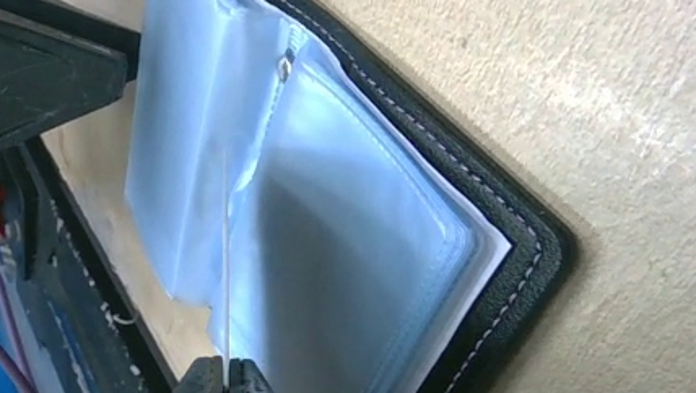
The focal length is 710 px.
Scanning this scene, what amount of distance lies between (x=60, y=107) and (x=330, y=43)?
84 millimetres

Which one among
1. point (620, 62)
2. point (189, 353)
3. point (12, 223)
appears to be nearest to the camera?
point (620, 62)

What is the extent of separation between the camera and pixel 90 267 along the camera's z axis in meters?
0.335

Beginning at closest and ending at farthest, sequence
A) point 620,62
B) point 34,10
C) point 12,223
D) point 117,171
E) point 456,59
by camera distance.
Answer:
point 620,62
point 456,59
point 34,10
point 117,171
point 12,223

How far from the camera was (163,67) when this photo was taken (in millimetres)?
194

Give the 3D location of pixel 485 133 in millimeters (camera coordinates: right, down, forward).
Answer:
(22, -10, 124)

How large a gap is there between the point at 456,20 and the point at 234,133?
0.065m

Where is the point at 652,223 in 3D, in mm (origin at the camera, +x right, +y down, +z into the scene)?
(41, 4, 103)

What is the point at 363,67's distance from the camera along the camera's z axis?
0.141 metres

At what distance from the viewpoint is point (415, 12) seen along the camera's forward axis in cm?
13.3

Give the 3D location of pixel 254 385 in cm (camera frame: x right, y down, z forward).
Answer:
(-1.6, 3.2, 11.6)

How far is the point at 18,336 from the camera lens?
502 mm

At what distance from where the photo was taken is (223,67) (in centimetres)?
16.3

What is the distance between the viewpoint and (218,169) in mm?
176

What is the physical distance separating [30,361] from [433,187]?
1.460 feet

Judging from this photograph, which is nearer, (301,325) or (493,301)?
(493,301)

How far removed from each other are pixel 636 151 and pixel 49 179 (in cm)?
35.0

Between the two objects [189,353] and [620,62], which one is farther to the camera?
[189,353]

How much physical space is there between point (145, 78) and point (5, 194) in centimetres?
26.8

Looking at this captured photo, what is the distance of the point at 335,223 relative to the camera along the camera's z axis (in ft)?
0.490

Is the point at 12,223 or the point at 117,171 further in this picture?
the point at 12,223

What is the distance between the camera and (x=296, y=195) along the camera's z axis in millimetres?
159
